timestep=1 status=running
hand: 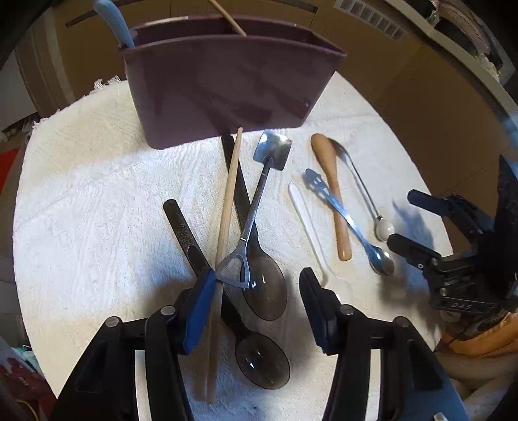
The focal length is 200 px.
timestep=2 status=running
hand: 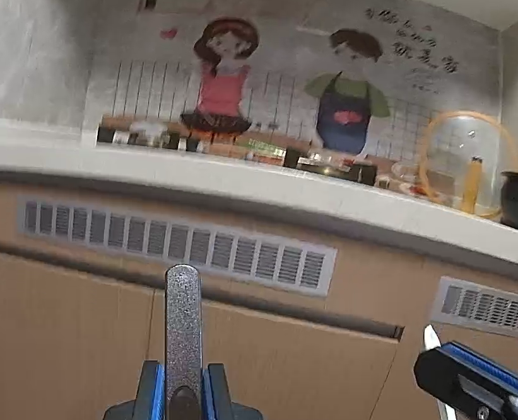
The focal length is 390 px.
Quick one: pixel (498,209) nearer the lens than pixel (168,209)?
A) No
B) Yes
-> A
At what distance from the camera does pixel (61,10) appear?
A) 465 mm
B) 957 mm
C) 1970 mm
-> B
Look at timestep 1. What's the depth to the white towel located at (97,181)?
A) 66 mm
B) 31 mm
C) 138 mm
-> C
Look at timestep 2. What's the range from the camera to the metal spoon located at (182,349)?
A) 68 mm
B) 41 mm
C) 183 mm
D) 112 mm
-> D
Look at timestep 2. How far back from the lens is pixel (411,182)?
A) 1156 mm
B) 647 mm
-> A
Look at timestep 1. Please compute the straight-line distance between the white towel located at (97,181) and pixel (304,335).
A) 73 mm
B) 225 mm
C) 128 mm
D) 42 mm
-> B
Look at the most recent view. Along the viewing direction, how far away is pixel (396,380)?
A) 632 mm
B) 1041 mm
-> A
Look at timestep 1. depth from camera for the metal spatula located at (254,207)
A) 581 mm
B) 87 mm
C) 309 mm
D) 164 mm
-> D
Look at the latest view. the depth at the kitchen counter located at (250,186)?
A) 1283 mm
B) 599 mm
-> B
